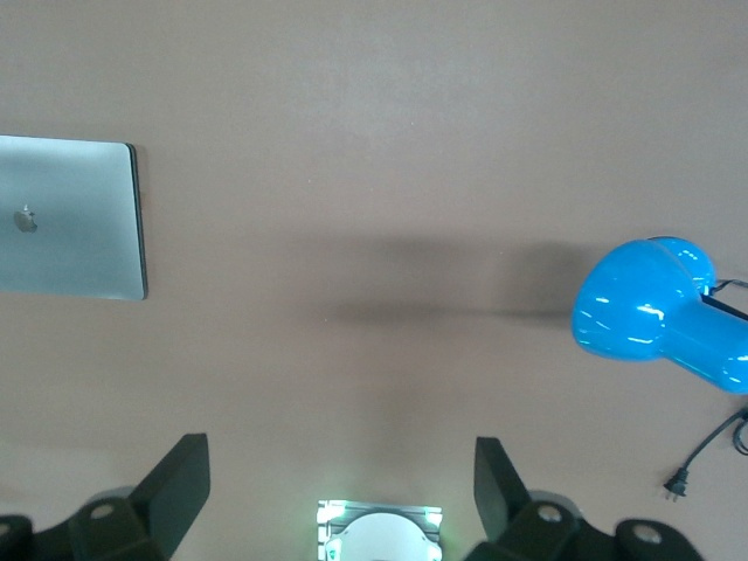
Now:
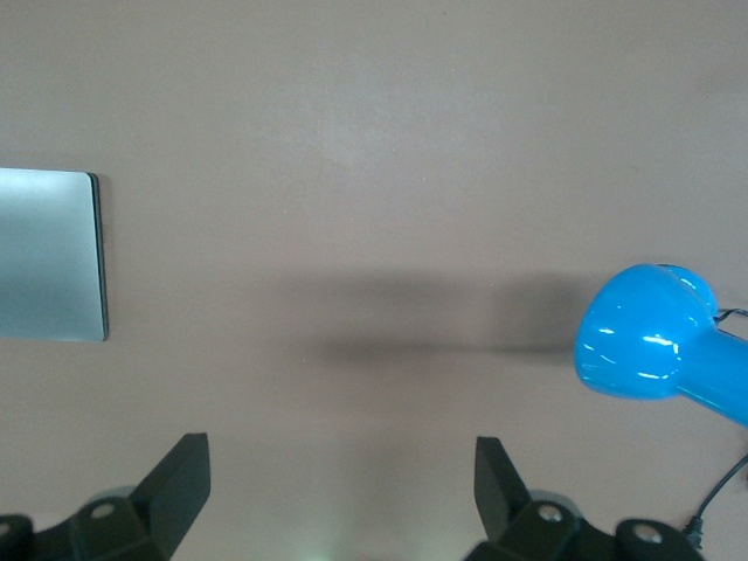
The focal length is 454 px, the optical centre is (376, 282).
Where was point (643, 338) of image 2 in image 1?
[634, 307]
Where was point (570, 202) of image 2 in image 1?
[580, 176]
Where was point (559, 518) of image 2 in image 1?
on the gripper
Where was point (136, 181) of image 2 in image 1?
[170, 152]
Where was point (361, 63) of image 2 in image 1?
[383, 38]
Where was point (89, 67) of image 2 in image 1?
[124, 41]
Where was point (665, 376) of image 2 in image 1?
[650, 341]
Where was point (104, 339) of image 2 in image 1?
[144, 298]
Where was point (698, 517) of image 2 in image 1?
[684, 468]
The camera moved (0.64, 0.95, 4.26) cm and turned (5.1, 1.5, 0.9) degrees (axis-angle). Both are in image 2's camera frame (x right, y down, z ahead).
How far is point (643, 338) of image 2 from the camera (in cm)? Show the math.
Same point in image 1: (634, 307)
Lens distortion: small
Corrected for the turn = (634, 307) rotated by (-5.1, -1.5, -0.9) degrees = (621, 343)
Disparity in x = 621 - 643 = -22 px
Pixels from centre = 621 - 376 = 245 px
Depth = (focal length * move right - pixels from centre * move ahead) / disparity = (454 * 0.64 - 245 * 4.26) / (-22) = (290.56 - 1043.7) / (-22) = -753.14 / (-22) = 34.2 cm
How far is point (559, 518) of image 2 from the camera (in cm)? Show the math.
Same point in image 1: it moves with the camera, so can't triangulate
Depth by eye ≈ 10.1 cm
